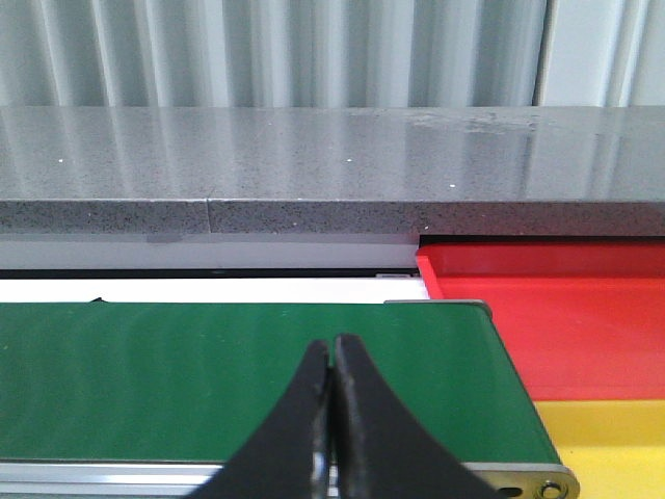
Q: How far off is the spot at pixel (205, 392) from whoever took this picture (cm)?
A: 29.2 cm
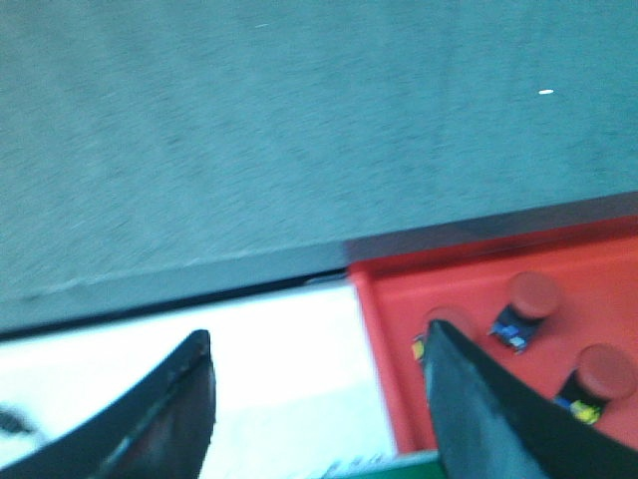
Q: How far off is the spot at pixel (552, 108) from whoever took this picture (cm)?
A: 45.2 cm
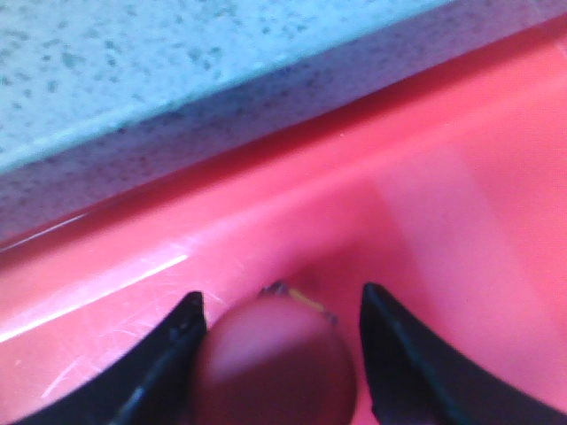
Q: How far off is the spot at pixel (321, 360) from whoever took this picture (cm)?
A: 9.3 cm
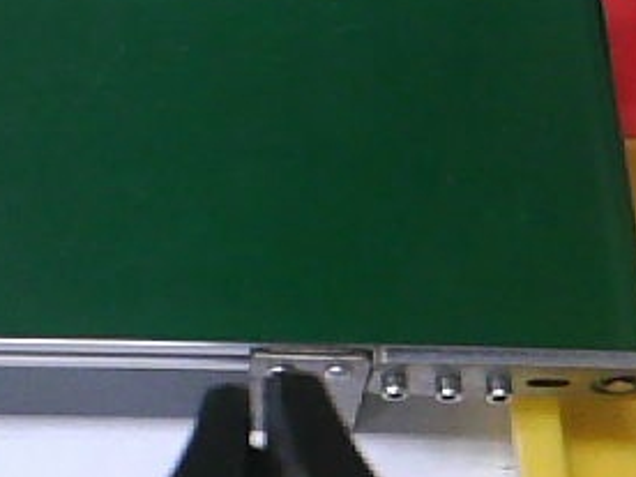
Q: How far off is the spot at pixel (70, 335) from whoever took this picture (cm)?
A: 30.4 cm
